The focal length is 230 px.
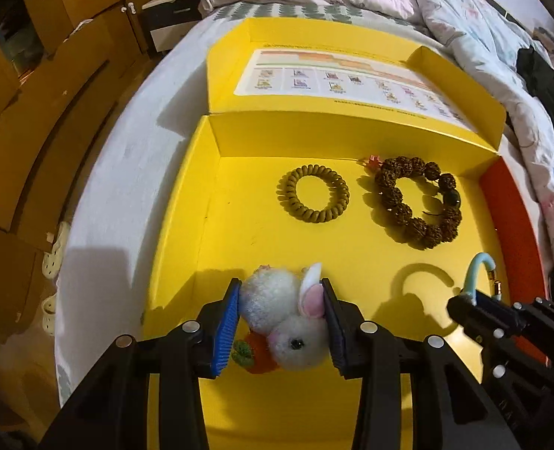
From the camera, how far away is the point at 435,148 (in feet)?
0.596

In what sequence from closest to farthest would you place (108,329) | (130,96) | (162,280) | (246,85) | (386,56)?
(162,280)
(108,329)
(246,85)
(386,56)
(130,96)

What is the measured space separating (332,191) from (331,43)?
29.2 cm

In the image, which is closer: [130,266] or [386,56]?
[130,266]

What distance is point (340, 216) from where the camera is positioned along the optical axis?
184 mm

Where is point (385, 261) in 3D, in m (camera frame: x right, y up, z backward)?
(0.085, -0.029, -0.165)

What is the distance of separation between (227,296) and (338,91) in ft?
0.665

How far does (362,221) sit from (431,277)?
3.06 inches

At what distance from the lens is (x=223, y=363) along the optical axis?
73 millimetres

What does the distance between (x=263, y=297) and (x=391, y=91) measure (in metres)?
0.248

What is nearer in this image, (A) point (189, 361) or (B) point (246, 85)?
(A) point (189, 361)

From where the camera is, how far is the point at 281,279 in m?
0.105

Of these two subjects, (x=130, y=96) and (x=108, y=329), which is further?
(x=130, y=96)

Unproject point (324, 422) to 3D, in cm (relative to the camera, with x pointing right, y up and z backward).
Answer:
(3.3, -13.9, -11.6)

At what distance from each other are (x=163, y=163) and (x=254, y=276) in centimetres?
16.2

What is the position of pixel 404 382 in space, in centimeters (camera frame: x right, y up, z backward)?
(9.5, -11.6, -12.2)

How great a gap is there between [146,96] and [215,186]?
222 millimetres

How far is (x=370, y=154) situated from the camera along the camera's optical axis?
202 millimetres

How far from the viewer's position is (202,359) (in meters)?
0.065

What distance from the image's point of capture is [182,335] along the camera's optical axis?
0.071 m

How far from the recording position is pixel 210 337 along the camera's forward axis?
0.073 m

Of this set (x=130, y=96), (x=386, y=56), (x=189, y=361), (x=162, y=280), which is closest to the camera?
(x=189, y=361)

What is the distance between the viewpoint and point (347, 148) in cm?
19.9
